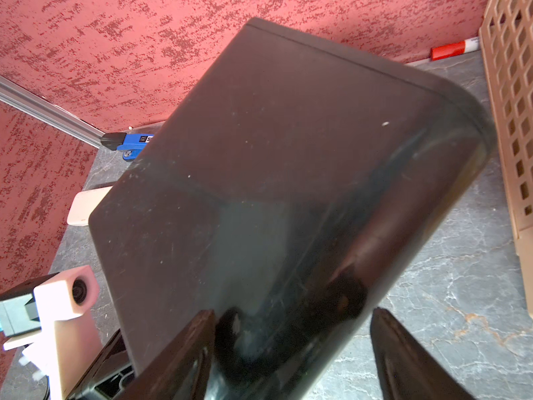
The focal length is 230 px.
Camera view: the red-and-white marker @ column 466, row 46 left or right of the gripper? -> right
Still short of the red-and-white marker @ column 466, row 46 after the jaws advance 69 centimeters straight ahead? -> no
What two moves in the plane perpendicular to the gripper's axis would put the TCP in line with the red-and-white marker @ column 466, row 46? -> right 22.9 centimeters, up 12.0 centimeters
